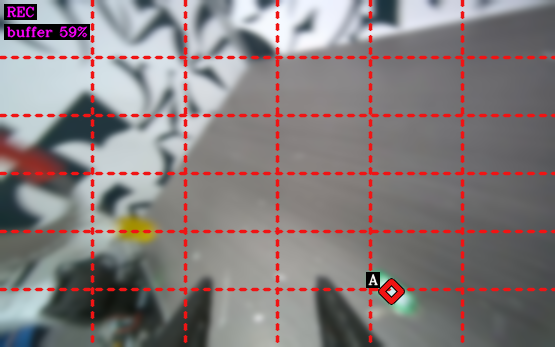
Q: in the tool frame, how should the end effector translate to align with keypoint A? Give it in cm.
14.7 cm to the right; 12.3 cm down
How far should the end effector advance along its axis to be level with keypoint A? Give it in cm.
about 7.8 cm
